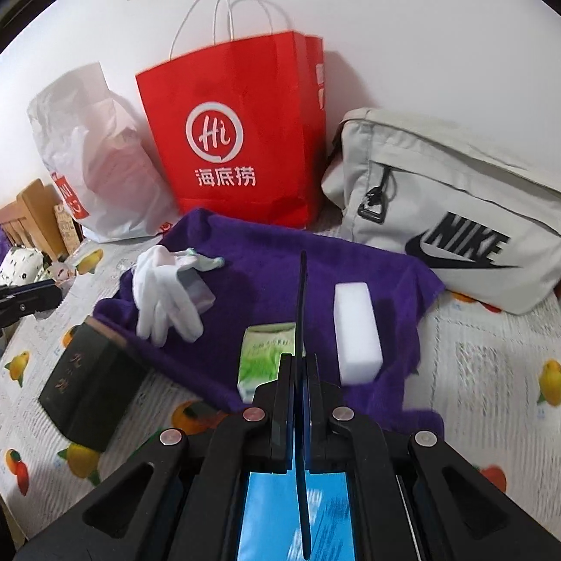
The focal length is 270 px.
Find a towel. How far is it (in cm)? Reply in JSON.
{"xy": [276, 276], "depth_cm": 31.9}
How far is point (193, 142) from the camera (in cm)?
29.1
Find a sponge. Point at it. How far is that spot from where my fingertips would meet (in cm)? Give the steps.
Where the fingertips would meet: at (300, 366), depth ≈ 12.9 cm
Sponge: at (357, 332), depth ≈ 20.6 cm
Forward = object depth - fingertip depth = 20.6 - 12.9 = 7.7 cm
Right of the fingertips ≈ 4.6 cm
Down from the fingertips ≈ -0.6 cm
Straight-line distance = √(forward² + right² + down²) = √(7.7² + 4.6² + (-0.6)²) = 9.0 cm
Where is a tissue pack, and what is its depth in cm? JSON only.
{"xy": [265, 359], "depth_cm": 20.2}
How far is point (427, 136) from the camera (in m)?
0.21
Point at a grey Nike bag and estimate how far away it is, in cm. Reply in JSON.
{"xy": [460, 216], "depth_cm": 22.8}
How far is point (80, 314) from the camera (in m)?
0.30
